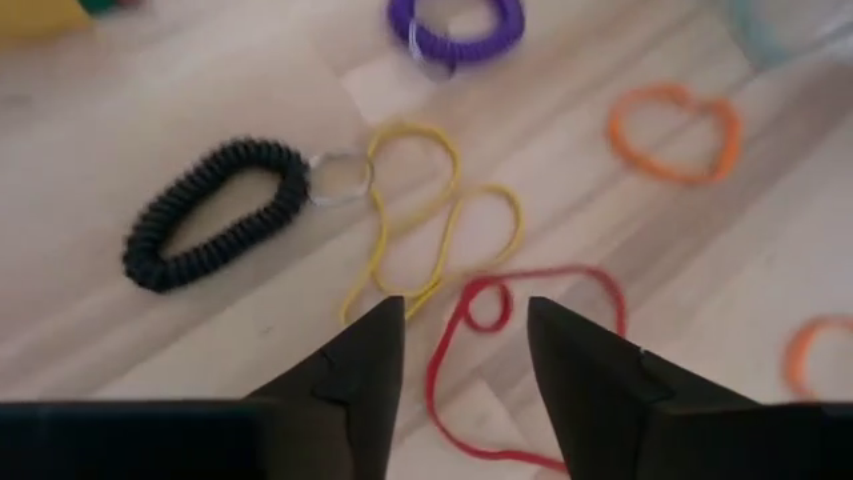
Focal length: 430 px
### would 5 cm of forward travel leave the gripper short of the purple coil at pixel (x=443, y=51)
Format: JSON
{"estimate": true}

